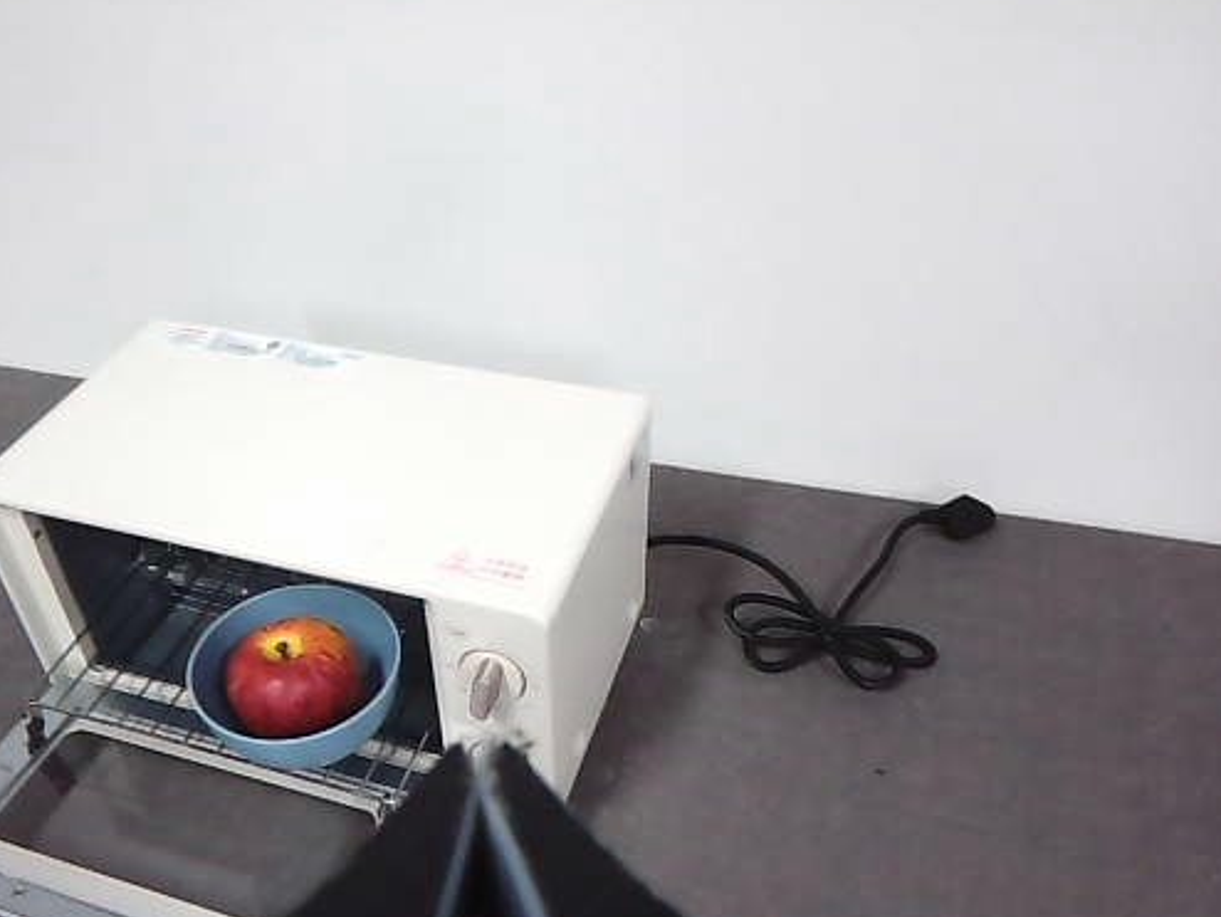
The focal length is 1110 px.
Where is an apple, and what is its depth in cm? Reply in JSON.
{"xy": [292, 676], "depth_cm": 60.5}
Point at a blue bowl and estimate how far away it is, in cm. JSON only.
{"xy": [357, 614], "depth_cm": 63.2}
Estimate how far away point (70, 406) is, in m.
0.704
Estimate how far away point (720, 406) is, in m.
0.909
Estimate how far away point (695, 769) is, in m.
0.721
